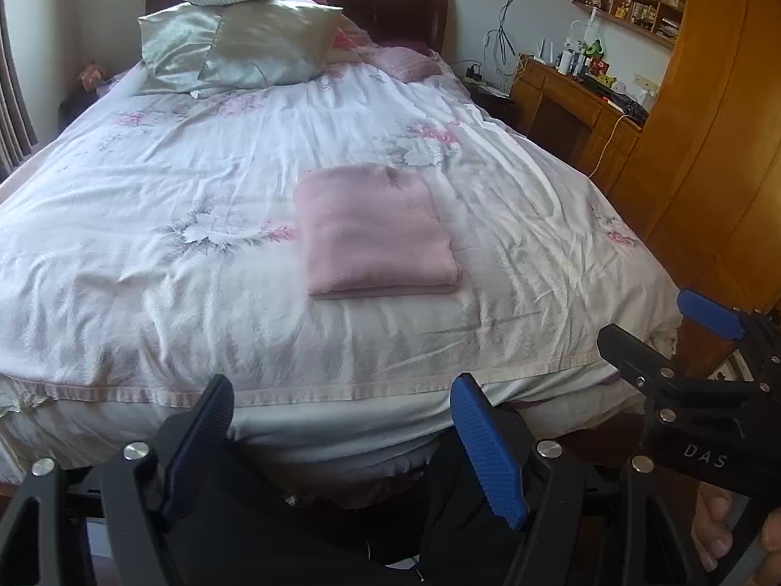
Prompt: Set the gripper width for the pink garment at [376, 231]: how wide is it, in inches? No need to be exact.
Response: 9

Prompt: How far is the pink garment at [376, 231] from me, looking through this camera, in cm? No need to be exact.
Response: 51

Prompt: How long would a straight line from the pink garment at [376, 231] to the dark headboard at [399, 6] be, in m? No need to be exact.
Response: 1.98

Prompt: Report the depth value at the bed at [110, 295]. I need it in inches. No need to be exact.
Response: 17

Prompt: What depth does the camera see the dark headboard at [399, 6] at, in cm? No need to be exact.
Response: 164

